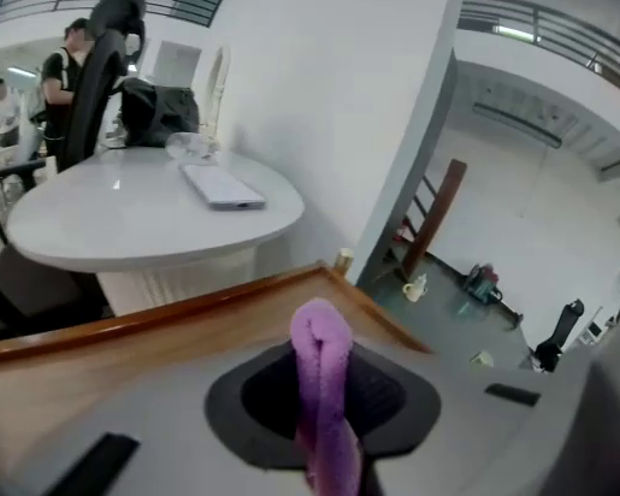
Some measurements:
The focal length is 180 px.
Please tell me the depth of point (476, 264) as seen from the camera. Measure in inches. Roughly 76.8 in
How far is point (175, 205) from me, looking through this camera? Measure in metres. Roughly 0.159 m
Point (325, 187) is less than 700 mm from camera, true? Yes
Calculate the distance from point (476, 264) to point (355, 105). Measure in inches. Roughly 108.0 in
